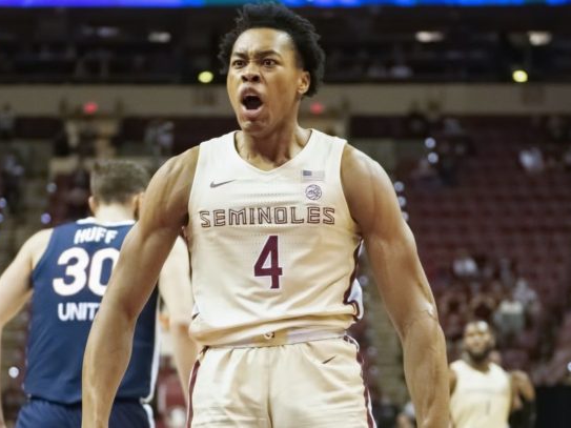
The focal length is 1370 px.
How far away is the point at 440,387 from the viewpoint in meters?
3.91

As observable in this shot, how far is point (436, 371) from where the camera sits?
12.9 ft

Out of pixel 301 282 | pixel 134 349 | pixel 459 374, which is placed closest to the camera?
pixel 301 282

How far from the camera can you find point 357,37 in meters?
27.7

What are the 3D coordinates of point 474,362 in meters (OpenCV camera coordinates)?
(1.42, 1.11, 10.25)

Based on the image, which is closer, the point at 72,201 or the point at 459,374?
the point at 459,374

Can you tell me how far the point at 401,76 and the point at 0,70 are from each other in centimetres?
791

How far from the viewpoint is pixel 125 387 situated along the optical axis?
5568 mm

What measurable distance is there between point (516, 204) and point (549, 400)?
918 cm

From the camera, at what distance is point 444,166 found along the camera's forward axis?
24789 millimetres

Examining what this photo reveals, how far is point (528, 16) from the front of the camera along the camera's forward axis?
91.8ft

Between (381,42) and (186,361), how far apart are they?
882 inches

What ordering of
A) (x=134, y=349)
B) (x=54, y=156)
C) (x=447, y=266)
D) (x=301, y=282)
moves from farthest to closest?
(x=54, y=156) → (x=447, y=266) → (x=134, y=349) → (x=301, y=282)

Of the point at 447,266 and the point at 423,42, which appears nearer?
the point at 447,266

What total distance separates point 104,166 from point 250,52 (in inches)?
79.3

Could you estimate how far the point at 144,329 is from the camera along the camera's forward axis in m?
5.68

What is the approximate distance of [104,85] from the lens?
27025mm

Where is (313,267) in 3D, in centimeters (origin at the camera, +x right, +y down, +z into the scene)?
(8, 15, 393)

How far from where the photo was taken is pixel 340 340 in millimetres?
3962

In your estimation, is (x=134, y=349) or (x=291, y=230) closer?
(x=291, y=230)

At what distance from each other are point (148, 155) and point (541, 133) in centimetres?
761

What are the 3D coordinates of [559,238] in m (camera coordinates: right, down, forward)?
(4.54, 0.40, 22.61)

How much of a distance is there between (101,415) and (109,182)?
1962mm
